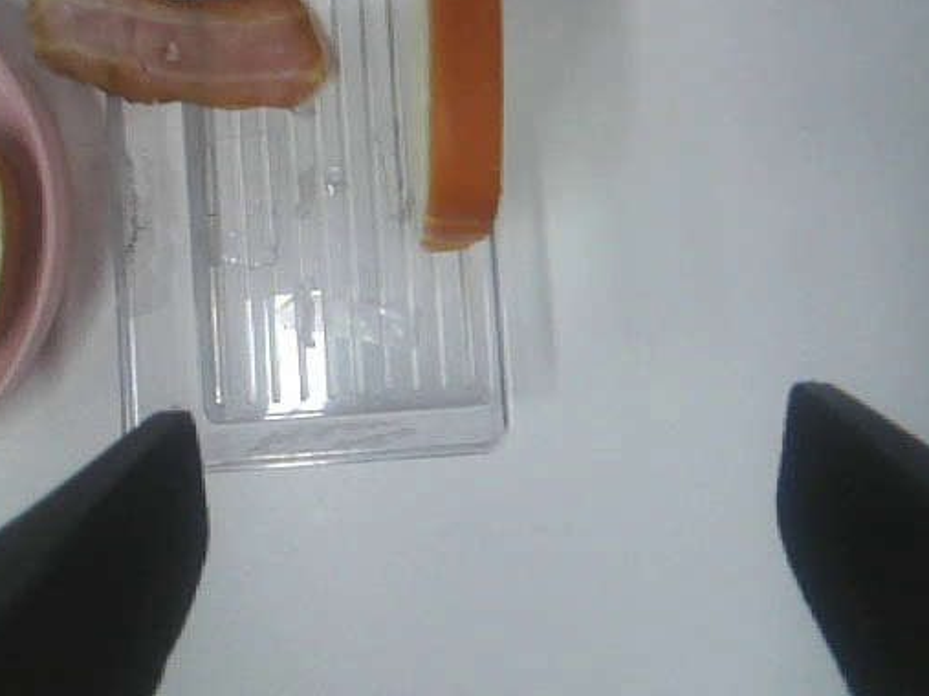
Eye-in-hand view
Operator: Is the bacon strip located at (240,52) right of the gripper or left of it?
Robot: For the bacon strip located at (240,52), it's left.
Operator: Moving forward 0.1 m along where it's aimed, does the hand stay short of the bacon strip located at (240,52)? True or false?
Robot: True.
